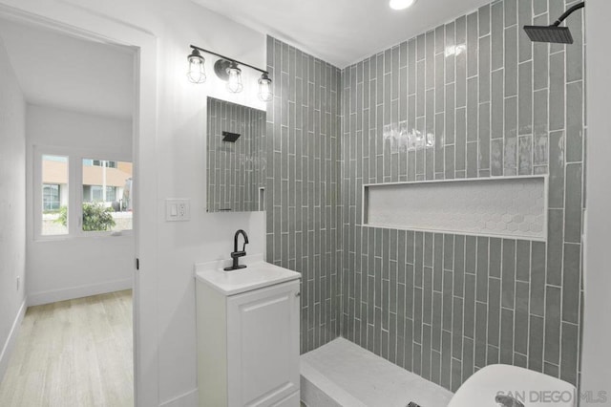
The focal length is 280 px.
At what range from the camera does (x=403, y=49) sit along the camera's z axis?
209cm

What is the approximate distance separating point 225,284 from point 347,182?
1.41 metres

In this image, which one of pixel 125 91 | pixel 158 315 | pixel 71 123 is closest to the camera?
pixel 158 315

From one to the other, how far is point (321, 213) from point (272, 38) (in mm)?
1406

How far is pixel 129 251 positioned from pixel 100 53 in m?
2.80

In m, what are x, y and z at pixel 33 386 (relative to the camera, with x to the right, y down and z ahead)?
(-1.89, 1.28, 1.94)

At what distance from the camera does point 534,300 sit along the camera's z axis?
153cm

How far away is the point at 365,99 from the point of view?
234cm

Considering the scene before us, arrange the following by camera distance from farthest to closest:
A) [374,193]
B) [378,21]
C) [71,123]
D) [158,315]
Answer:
1. [71,123]
2. [374,193]
3. [378,21]
4. [158,315]

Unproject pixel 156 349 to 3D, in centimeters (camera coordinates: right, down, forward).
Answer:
(-85, 83, 158)

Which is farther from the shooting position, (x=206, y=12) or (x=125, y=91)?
(x=125, y=91)

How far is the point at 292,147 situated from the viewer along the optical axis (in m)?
2.20

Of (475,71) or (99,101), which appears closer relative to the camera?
(475,71)

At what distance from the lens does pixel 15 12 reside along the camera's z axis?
1.24 metres

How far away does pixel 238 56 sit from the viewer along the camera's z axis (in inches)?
75.4

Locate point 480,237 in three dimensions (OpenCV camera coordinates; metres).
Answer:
(1.08, 0.21, 1.71)

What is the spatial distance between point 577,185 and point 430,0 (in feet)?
4.31

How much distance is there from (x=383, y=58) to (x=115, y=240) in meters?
4.21

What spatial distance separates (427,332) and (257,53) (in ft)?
7.60

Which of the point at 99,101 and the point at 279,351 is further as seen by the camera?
the point at 99,101

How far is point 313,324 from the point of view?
2352 millimetres

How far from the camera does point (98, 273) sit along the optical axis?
3.91 metres

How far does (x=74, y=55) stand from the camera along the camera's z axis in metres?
2.36
